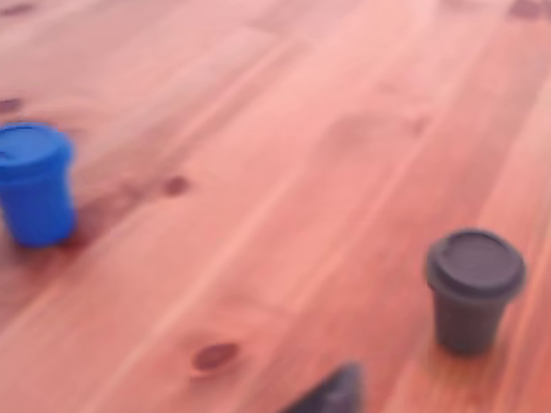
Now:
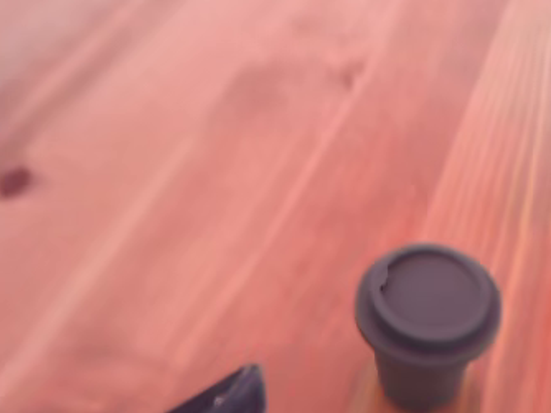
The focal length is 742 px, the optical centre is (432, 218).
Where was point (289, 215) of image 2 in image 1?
[372, 220]
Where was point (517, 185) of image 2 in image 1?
[545, 211]
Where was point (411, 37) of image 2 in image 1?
[469, 100]
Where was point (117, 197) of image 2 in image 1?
[248, 200]
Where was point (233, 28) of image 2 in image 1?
[332, 88]
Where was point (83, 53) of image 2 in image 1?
[221, 100]
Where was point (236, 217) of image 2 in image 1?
[333, 219]
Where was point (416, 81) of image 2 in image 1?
[471, 133]
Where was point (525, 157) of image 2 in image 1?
out of view
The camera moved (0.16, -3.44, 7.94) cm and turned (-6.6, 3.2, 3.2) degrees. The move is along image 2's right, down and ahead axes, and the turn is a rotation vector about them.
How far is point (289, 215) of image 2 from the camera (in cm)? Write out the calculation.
Match in image 1: (372, 220)
Lens distortion: small
With the camera's turn undone = (372, 220) rotated by (6.6, -3.2, -3.2) degrees = (327, 139)
Shift in y = 139 − 215 = -76 px
Pixels from centre = 139 − 218 = -79 px
Depth = (focal length × move down − pixels from centre × move ahead) / shift = (742 × (-3.44) − (-79) × 7.94) / (-76) = (-2552.48 − (-627.26)) / (-76) = -1925.22 / (-76) = 25.3 cm
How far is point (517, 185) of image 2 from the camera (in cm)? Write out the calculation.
Match in image 1: (545, 211)
Lens distortion: small
With the camera's turn undone = (545, 211) rotated by (6.6, -3.2, -3.2) degrees = (501, 120)
Shift in y = 120 − 185 = -65 px
Pixels from centre = 120 − 218 = -98 px
Depth = (focal length × move down − pixels from centre × move ahead) / shift = (742 × (-3.44) − (-98) × 7.94) / (-65) = (-2552.48 − (-778.12)) / (-65) = -1774.36 / (-65) = 27.3 cm
